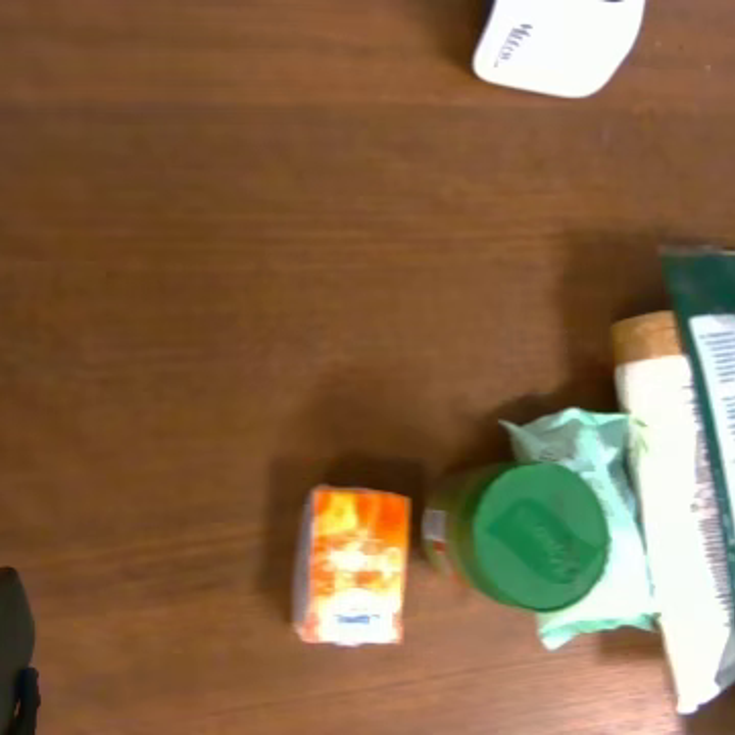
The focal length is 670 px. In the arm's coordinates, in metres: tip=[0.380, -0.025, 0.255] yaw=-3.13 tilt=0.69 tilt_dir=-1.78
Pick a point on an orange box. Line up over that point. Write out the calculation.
Orange box: at (352, 562)
Spot straight below the gripper: (274, 538)
Gap right in the picture ≈ 0.038 m
Gap up in the picture ≈ -0.010 m
Picture right, in the arm's axes = (cos(yaw), sin(yaw)) = (cos(-3.13), sin(-3.13)) = (-1.000, -0.012)
Picture up, in the arm's axes = (-sin(yaw), cos(yaw)) = (0.012, -1.000)
Move = gap right × picture right + gap up × picture up = 0.038 × (-1.000, -0.012) + (-0.010) × (0.012, -1.000) = (-0.038, 0.010) m
Target = tip + move = (0.380, -0.025) + (-0.038, 0.010) = (0.342, -0.015) m
Length of the move = √((-0.038)² + 0.010²) = 0.039 m
Lined up already (within 0.02 m)? 0.039 ≥ 0.02, so no
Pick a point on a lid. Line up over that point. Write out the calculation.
Lid: at (537, 554)
Spot straight below the gripper: (274, 538)
Gap right in the picture ≈ 0.112 m
Gap up in the picture ≈ -0.003 m
Picture right, in the arm's axes = (cos(yaw), sin(yaw)) = (cos(-3.13), sin(-3.13)) = (-1.000, -0.012)
Picture up, in the arm's axes = (-sin(yaw), cos(yaw)) = (0.012, -1.000)
Move = gap right × picture right + gap up × picture up = 0.112 × (-1.000, -0.012) + (-0.003) × (0.012, -1.000) = (-0.112, 0.002) m
Target = tip + move = (0.380, -0.025) + (-0.112, 0.002) = (0.268, -0.023) m
Length of the move = √((-0.112)² + 0.002²) = 0.112 m
Lined up already (within 0.02 m)? 0.112 ≥ 0.02, so no
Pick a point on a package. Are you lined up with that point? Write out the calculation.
Package: at (574, 439)
Spot straight below the gripper: (274, 538)
Gap right in the picture ≈ 0.163 m
Gap up in the picture ≈ 0.055 m
Picture right, in the arm's axes = (cos(yaw), sin(yaw)) = (cos(-3.13), sin(-3.13)) = (-1.000, -0.012)
Picture up, in the arm's axes = (-sin(yaw), cos(yaw)) = (0.012, -1.000)
Move = gap right × picture right + gap up × picture up = 0.163 × (-1.000, -0.012) + 0.055 × (0.012, -1.000) = (-0.162, -0.057) m
Target = tip + move = (0.380, -0.025) + (-0.162, -0.057) = (0.218, -0.082) m
Length of the move = √((-0.162)² + (-0.057)²) = 0.172 m
Lined up (within 0.02 m)? 0.172 ≥ 0.02, so no
